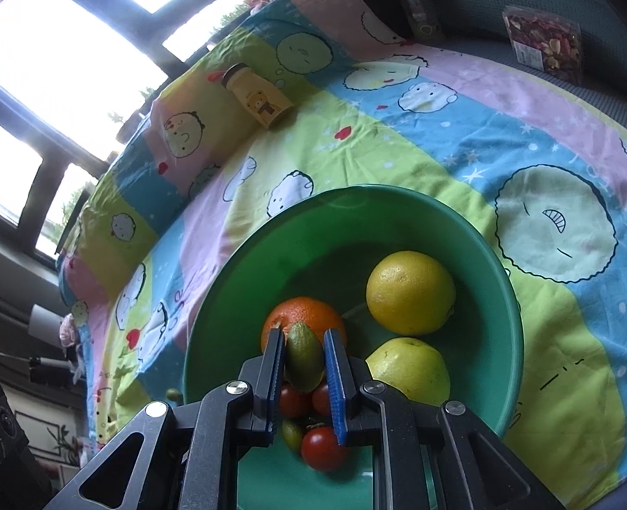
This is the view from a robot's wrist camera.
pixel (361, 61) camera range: 43 cm
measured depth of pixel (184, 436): 6 cm
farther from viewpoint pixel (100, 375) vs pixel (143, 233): pixel (143, 233)
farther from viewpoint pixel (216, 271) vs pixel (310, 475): pixel (216, 271)
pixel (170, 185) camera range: 51 cm
